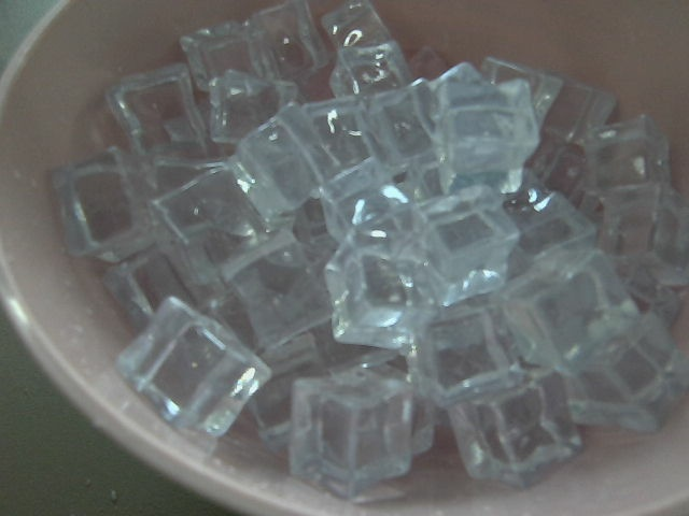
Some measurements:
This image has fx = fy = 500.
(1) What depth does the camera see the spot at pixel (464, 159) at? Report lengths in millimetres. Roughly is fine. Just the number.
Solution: 155
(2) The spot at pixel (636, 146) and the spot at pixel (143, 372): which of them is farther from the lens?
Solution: spot at pixel (636, 146)
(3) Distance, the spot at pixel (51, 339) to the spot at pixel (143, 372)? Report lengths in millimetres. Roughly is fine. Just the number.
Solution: 25
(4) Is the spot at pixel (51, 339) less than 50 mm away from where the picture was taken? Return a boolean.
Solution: False
